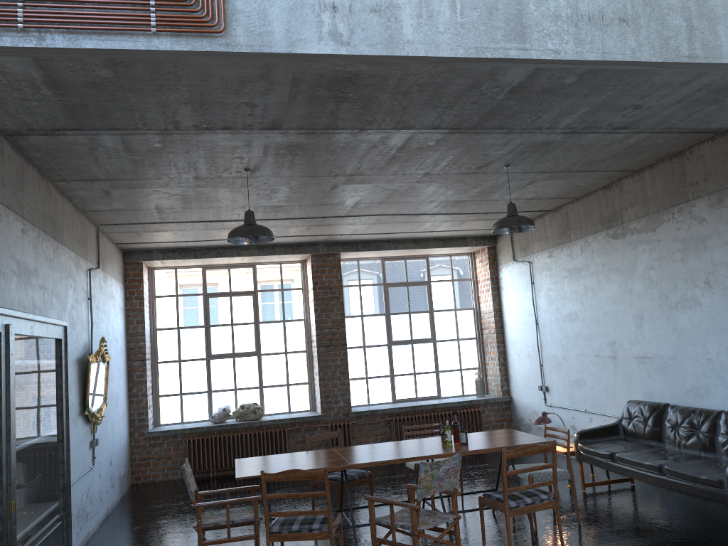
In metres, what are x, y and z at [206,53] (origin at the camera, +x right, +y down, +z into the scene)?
(-0.76, -1.06, 3.06)

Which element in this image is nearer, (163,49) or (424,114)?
(163,49)

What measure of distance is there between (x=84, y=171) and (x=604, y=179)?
247 inches

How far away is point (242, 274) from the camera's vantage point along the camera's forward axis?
12.0m

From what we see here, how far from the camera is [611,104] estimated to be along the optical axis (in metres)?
4.17

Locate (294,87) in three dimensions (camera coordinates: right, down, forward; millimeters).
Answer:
(-387, -1039, 3523)

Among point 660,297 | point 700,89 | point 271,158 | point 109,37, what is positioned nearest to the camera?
point 109,37

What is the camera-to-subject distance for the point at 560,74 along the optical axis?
11.9ft

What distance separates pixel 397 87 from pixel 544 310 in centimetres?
756

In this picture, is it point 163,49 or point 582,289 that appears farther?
point 582,289

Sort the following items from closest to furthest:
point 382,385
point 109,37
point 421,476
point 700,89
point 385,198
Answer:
point 109,37 → point 700,89 → point 421,476 → point 385,198 → point 382,385

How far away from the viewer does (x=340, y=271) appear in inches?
456

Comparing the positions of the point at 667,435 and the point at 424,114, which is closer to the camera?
the point at 424,114

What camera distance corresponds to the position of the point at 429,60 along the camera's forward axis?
332 cm

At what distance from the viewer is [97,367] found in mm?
7769

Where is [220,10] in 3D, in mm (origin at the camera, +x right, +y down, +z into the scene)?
(-702, -1281, 3075)

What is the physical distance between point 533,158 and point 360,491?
496cm

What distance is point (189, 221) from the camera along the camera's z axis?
8879 millimetres

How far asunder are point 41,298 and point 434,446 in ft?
13.4

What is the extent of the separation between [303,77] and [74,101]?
50.4 inches

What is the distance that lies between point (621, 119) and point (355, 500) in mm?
5768

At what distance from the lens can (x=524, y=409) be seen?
11.4 meters

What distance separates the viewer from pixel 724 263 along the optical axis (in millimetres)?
6610
